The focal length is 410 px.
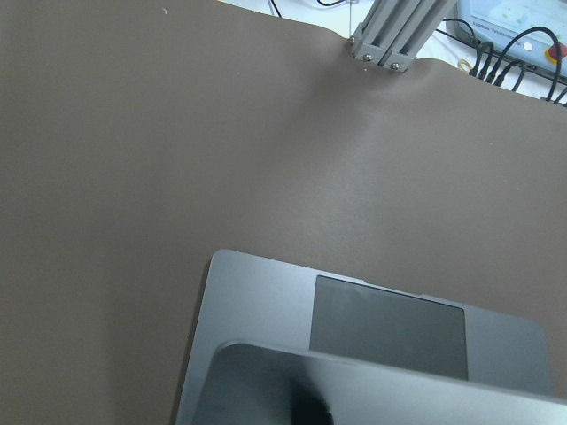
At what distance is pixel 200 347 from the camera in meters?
0.290

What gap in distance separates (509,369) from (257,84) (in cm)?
34.3

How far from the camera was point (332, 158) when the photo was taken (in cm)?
39.3

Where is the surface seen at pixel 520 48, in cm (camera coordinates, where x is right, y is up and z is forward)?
(38.4, 27.1, 66.7)

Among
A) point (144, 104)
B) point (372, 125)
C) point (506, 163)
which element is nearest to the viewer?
point (144, 104)

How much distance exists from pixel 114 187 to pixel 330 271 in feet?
0.613

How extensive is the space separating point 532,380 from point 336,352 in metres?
0.181

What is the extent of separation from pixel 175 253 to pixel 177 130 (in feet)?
0.367

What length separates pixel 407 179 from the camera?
40.9cm

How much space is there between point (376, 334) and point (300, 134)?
0.193 meters

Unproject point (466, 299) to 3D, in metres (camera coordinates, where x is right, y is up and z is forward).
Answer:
(0.165, -0.077, 0.373)

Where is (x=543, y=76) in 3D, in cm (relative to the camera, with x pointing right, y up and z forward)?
(43.2, 23.1, 68.2)

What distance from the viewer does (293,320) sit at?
1.033 ft

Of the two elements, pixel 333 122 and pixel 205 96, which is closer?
pixel 205 96

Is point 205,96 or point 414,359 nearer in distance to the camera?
point 414,359

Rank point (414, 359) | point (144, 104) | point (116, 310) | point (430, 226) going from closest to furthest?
point (116, 310) < point (414, 359) < point (144, 104) < point (430, 226)

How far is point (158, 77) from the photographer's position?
0.375 m

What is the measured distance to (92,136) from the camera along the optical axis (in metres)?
0.335

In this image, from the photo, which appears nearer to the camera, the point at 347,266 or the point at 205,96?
the point at 347,266

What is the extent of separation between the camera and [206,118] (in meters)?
0.372

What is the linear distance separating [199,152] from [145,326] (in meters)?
0.150

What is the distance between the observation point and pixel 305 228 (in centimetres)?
35.6

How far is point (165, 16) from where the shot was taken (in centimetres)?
40.4
